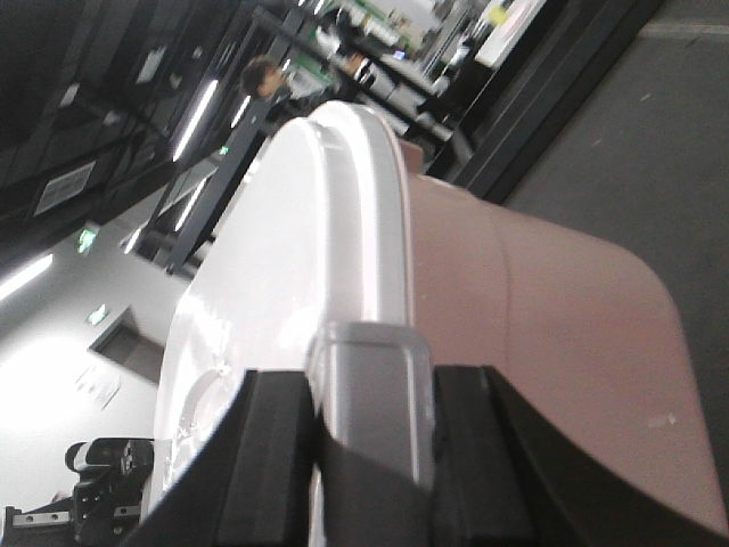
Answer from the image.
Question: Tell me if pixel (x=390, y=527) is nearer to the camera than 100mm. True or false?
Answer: True.

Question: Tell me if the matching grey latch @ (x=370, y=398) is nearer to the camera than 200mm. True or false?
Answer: True.

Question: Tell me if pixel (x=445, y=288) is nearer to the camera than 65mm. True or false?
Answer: False.

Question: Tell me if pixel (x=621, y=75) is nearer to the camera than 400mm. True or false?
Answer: False.

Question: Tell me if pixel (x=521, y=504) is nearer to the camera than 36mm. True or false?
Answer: False.

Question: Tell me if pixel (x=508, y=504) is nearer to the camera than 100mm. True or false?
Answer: True.

